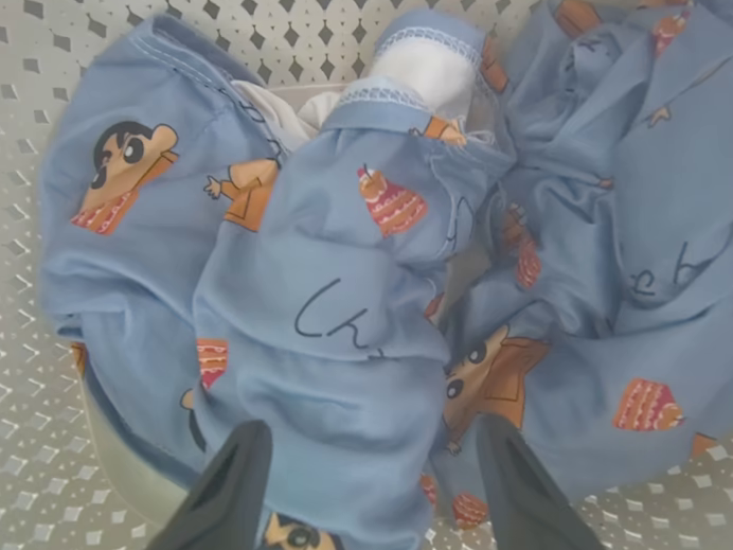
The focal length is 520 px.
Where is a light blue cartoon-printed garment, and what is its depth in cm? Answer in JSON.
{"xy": [683, 232], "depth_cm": 12.4}
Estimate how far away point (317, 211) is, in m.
0.134
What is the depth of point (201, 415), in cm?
14.6
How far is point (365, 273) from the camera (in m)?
0.136
